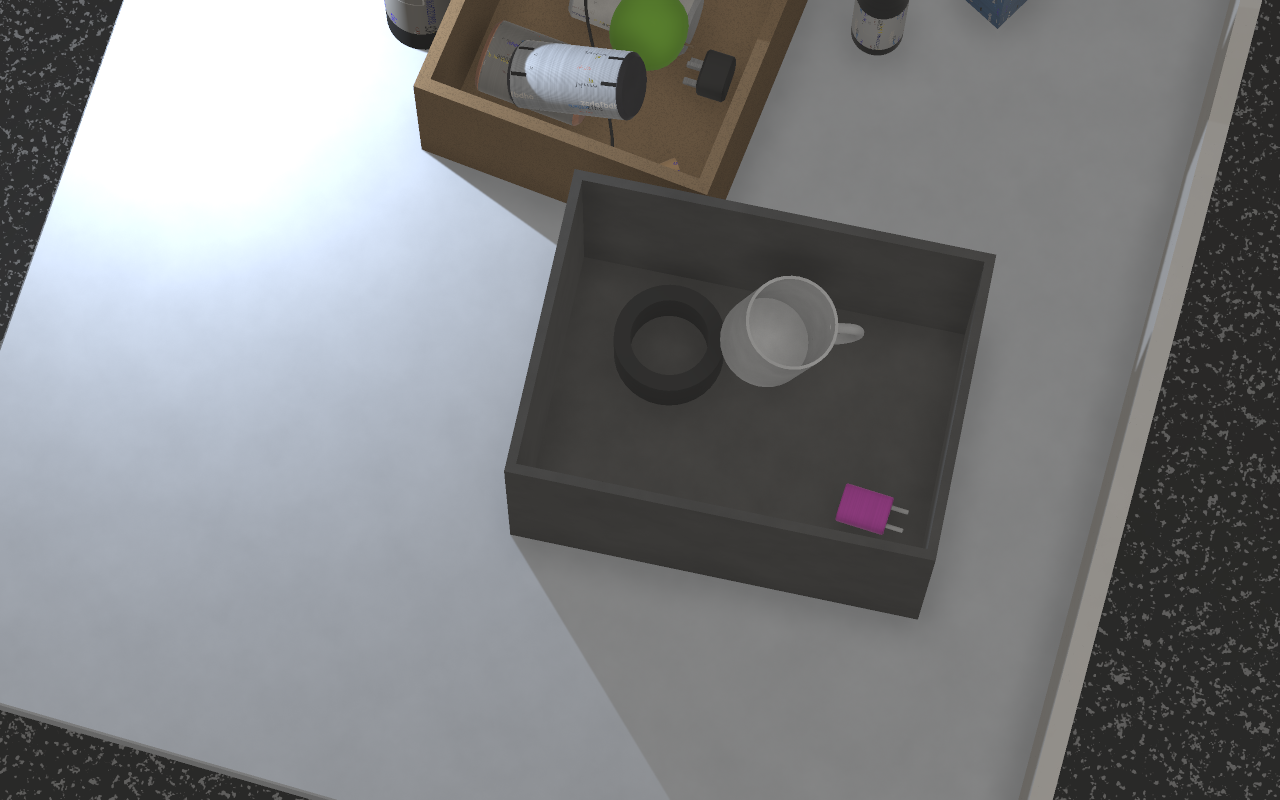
Query: The mug @ x=782, y=331 — how wide is it in reality?
Result: 0.12 metres.
Query: The roll of tape @ x=660, y=307 — how wide is it in reality?
Result: 0.10 metres.
Query: How much distance separates the camera from the plug @ x=867, y=509?
Result: 3.77 metres.
Query: So how far away from us is the roll of tape @ x=660, y=307 in this picture?
Result: 3.83 metres.
Query: What's the depth to the mug @ x=782, y=331?
Result: 3.81 metres.
